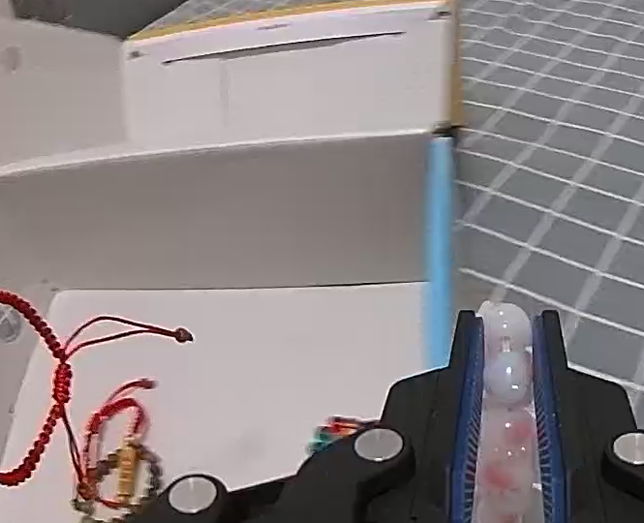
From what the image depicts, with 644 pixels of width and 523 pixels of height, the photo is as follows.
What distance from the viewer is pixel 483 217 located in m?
0.406

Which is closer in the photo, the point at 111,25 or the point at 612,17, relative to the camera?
the point at 612,17

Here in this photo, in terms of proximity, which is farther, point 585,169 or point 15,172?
point 585,169

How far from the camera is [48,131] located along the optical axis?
1.526 ft

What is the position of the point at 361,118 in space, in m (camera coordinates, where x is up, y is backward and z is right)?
(0.126, -0.521, 0.033)

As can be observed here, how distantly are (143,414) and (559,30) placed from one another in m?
0.555

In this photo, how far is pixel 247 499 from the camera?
0.079 m

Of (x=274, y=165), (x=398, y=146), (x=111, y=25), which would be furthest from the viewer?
(x=111, y=25)

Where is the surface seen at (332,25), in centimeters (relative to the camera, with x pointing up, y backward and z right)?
(21.0, -51.3, 0.2)

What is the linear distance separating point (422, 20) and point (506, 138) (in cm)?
13.3

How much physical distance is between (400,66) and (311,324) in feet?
0.836

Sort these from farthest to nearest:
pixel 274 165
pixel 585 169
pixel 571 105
pixel 571 105 → pixel 585 169 → pixel 274 165

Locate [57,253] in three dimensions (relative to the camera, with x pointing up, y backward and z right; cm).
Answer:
(0.0, -42.7, -20.6)

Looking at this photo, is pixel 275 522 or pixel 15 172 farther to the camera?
pixel 15 172

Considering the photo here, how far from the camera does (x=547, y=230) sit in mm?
385

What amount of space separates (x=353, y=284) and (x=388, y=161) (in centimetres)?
10.8

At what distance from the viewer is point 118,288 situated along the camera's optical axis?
44.5cm

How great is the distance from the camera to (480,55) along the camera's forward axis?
0.575m

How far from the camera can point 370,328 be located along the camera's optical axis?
0.369 m

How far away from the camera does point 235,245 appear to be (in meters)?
0.382

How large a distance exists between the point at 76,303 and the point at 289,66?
0.281m

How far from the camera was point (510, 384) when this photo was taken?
11.2cm

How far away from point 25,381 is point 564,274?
40.0 cm
